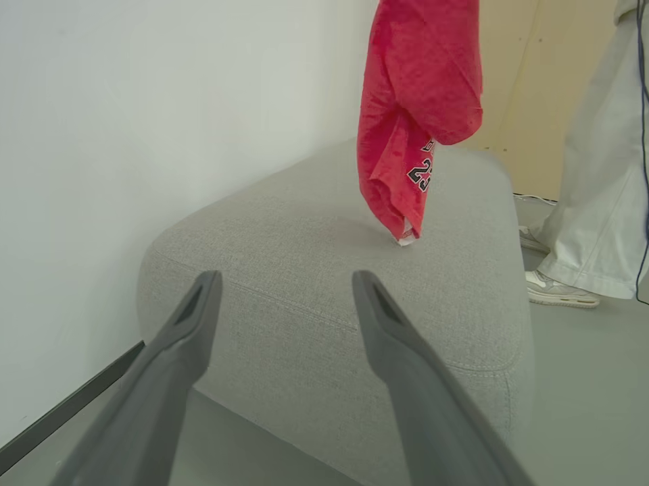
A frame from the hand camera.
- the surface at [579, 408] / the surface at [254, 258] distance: 701mm
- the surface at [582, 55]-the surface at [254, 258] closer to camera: the surface at [254, 258]
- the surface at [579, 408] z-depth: 662mm
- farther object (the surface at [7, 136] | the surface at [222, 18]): the surface at [222, 18]
